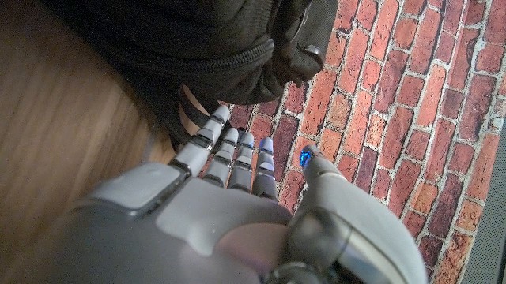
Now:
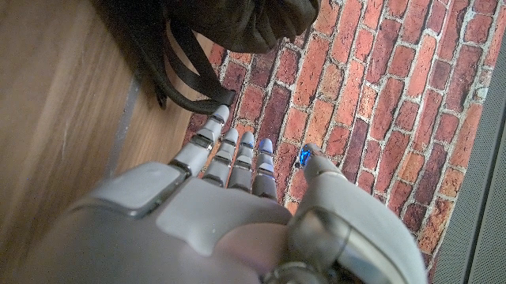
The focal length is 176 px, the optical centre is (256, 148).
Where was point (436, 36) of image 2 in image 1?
[446, 66]
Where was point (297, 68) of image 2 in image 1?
[305, 98]
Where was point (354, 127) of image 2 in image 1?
[363, 156]
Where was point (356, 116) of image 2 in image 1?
[365, 145]
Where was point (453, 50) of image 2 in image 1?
[464, 79]
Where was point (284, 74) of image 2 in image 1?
[292, 104]
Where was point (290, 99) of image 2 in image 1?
[298, 128]
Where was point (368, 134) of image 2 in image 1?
[378, 163]
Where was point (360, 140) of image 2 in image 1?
[370, 169]
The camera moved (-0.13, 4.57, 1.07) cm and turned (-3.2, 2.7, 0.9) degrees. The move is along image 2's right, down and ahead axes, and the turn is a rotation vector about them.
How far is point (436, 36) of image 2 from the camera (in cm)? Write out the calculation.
In image 1: (446, 66)
Lens distortion: small, but non-square pixels can throw off triangulation
Depth: about 54.4 cm
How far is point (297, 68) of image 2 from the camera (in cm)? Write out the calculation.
In image 1: (305, 98)
Lens distortion: small, but non-square pixels can throw off triangulation
Depth: about 50.4 cm
